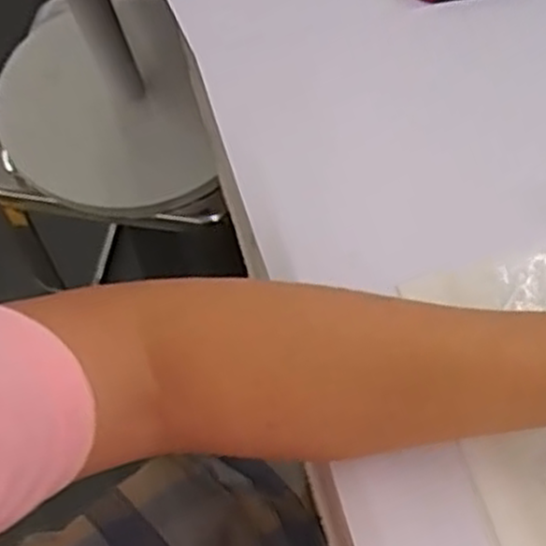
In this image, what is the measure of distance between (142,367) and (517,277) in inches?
8.37

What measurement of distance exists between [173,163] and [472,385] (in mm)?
587

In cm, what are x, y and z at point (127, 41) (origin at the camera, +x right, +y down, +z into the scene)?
(-15.7, -25.7, 95.0)

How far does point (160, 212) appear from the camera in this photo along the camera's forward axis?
84.7 cm

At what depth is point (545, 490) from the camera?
0.348 meters

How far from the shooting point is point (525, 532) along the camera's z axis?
342 millimetres

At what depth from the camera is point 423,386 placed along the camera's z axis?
0.316 meters

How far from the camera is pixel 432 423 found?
0.327 meters

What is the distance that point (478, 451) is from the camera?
36.0 cm

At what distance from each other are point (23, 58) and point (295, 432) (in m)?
0.708

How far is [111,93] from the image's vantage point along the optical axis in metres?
0.899

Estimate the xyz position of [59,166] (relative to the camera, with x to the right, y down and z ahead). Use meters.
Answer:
(-0.218, -0.104, 0.866)

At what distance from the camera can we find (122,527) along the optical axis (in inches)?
19.58

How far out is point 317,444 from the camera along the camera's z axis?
1.136 ft

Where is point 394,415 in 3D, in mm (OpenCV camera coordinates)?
(55, 65, 326)
